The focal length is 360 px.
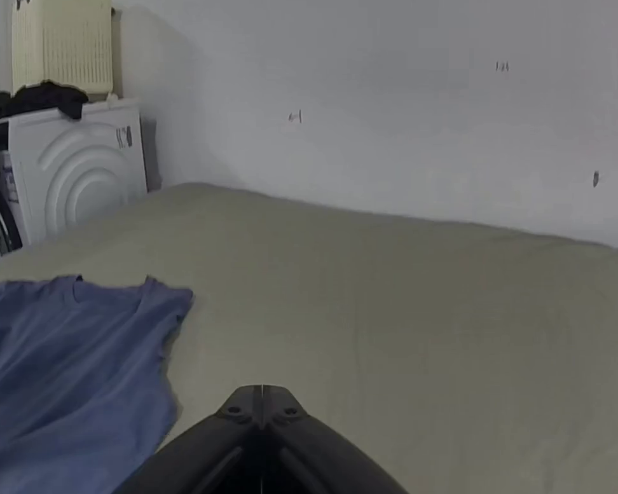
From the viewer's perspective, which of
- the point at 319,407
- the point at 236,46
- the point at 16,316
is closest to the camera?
the point at 319,407

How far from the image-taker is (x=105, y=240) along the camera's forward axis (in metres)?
0.785

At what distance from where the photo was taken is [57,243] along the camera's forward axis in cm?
75.8

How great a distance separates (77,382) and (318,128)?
3.250 ft

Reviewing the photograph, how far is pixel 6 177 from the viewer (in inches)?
30.35

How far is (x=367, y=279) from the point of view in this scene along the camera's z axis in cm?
66.4

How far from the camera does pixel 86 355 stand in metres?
0.424

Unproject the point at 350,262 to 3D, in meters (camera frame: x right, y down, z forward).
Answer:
(0.083, 0.032, 0.724)

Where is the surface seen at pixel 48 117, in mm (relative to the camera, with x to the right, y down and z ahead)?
(-760, -380, 828)

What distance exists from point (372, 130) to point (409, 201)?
9.76 inches

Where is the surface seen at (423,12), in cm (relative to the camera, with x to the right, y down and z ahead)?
(35.1, -67.1, 87.8)

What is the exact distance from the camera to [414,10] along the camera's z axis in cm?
88.6

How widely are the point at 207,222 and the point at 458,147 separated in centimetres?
75.0

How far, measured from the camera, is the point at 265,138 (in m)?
1.203

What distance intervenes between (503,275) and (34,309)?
34.92 inches

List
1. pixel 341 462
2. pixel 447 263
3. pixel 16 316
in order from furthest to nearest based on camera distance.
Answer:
pixel 447 263 > pixel 16 316 > pixel 341 462

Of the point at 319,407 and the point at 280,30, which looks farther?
the point at 280,30

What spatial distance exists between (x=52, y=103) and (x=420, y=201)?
1185mm

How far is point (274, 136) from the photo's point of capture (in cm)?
118.8

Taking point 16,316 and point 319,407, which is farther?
point 16,316

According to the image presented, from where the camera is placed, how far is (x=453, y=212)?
106.7 cm

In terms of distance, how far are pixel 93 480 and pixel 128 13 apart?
1626 millimetres
